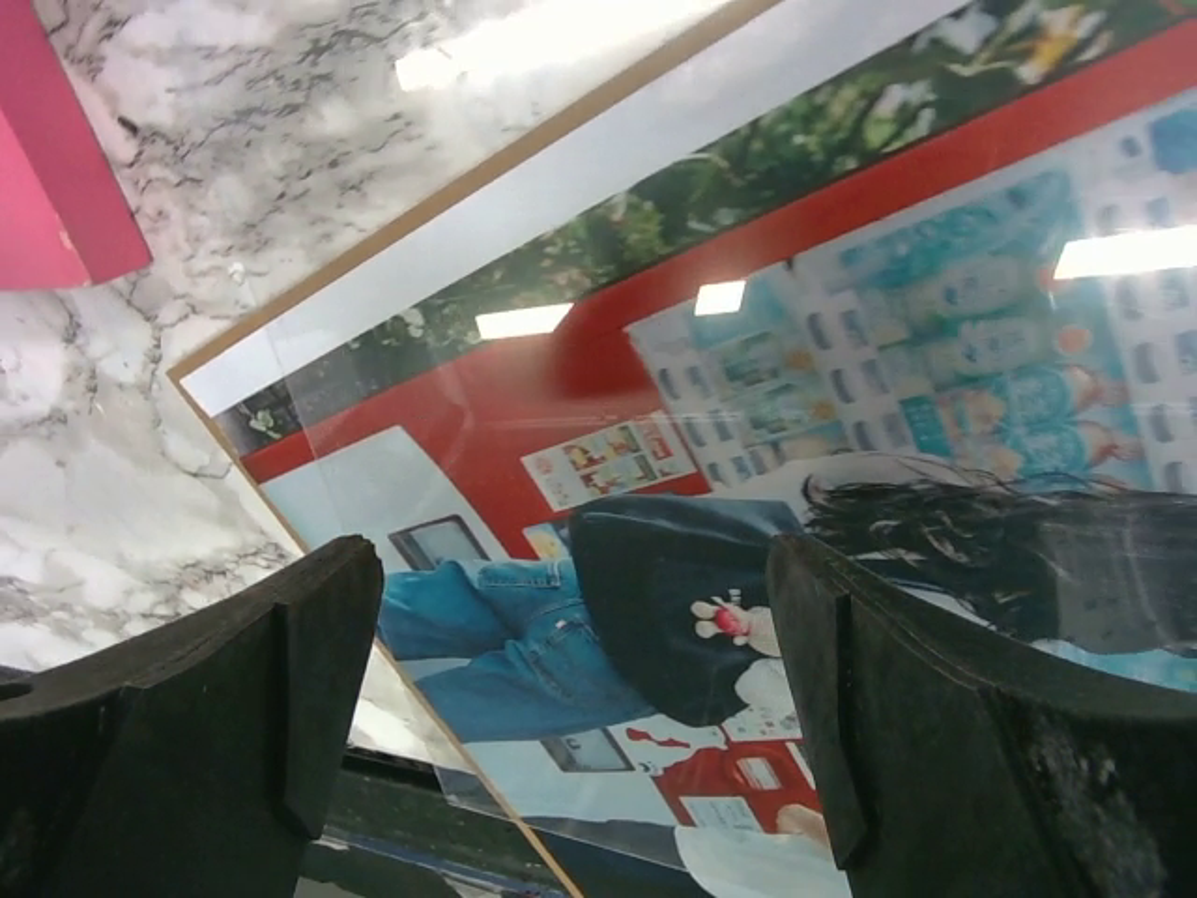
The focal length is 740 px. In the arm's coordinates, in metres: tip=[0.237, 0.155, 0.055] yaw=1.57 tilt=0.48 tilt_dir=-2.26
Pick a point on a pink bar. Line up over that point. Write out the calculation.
Pink bar: at (68, 229)
Spot straight below the gripper: (627, 469)
Offset right in the image ~ -0.140 m
Offset up in the image ~ 0.048 m
Image right, in the arm's axes = (cos(yaw), sin(yaw)) = (cos(1.57), sin(1.57)) = (0.001, 1.000)
Image up, in the arm's axes = (-sin(yaw), cos(yaw)) = (-1.000, 0.001)
Move = offset right * image right + offset up * image up = -0.140 * (0.001, 1.000) + 0.048 * (-1.000, 0.001) = (-0.048, -0.140) m
New position = tip + move = (0.237, 0.155) + (-0.048, -0.140) = (0.189, 0.015) m
Distance to move = sqrt((-0.048)**2 + (-0.140)**2) = 0.148 m
Lined up before the move (within 0.02 m)? 0.148 >= 0.02, so no
